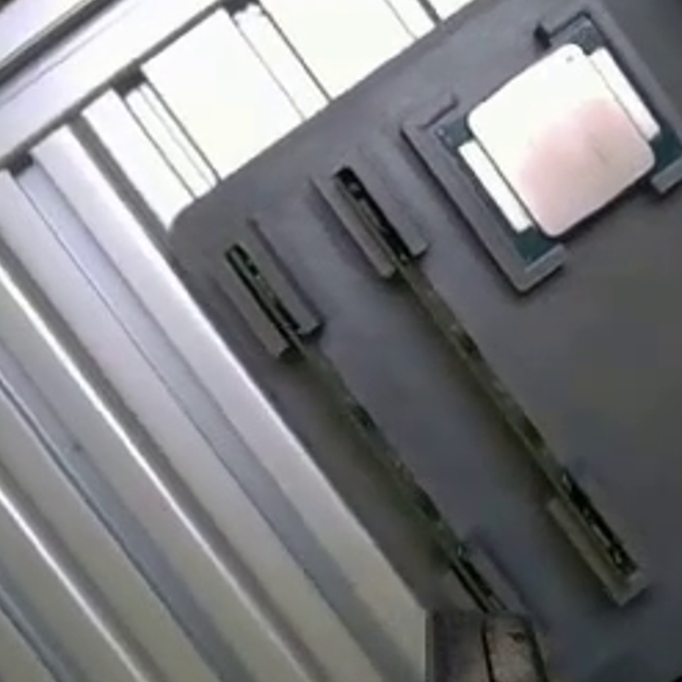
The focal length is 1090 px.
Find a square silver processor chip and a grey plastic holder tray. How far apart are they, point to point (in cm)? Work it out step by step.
Square silver processor chip: pixel (567, 131), depth: about 29.6 cm
Grey plastic holder tray: pixel (628, 349), depth: about 31.2 cm
Difference in the image plane: about 6.3 cm
Depth difference = 31.2 - 29.6 = 1.6 cm
Straight-line distance = sqrt(difference in the image plane^2 + depth difference^2) = sqrt(6.3^2 + 1.6^2) = 6.5 cm
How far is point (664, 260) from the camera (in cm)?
31.1
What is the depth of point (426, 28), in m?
0.317
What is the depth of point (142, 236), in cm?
32.0
